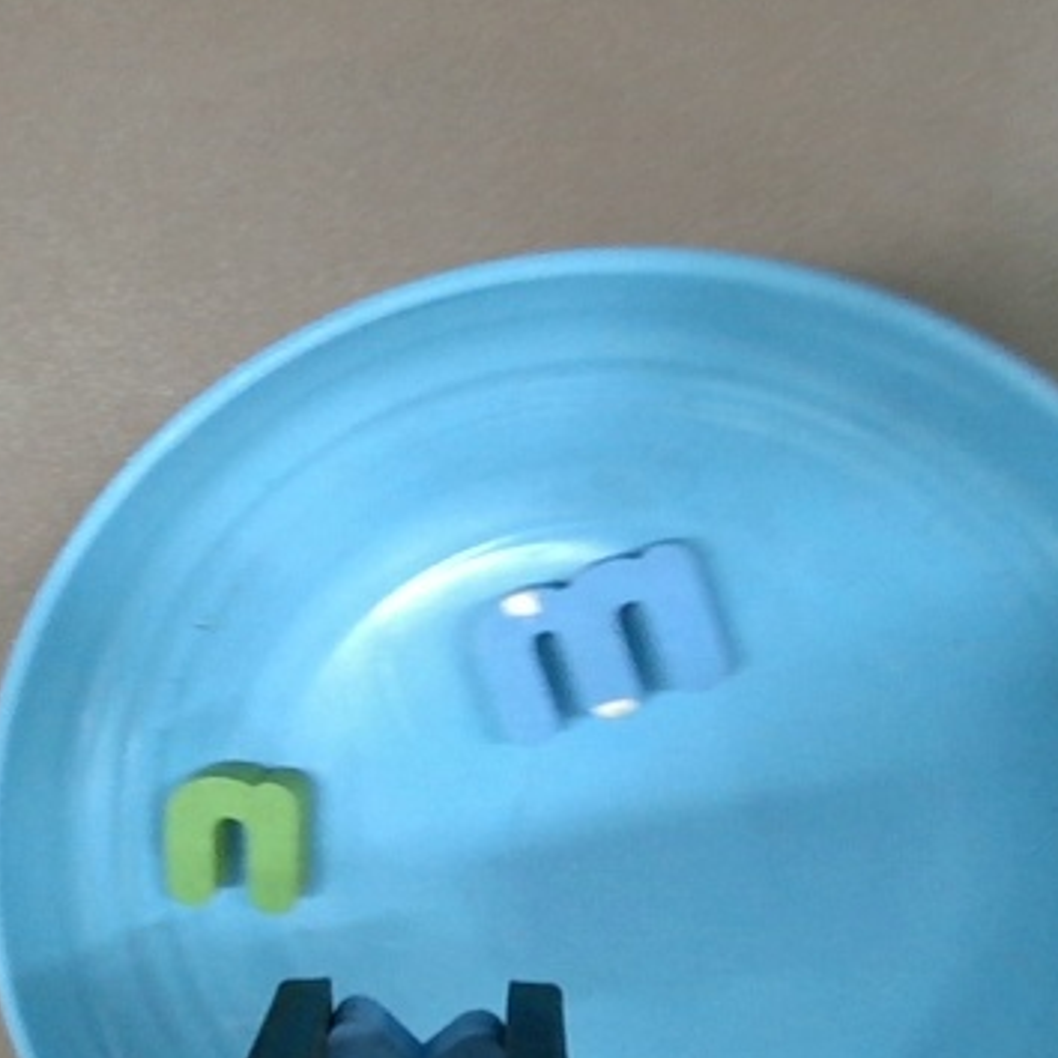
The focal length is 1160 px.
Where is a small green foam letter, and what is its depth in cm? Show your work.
Pixel: (222, 805)
Endpoints: (165, 838), (309, 838)
Apparent size = 309 - 165 = 144 px
Real size ≈ 2.5 cm
Depth = focal length * real size / apparent size = 1160 * 2.5 / 144 = 20.1 cm
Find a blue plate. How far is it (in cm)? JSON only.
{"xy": [933, 895], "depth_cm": 19.2}
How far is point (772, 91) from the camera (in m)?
0.172
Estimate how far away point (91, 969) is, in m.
0.200
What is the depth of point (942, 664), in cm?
18.3
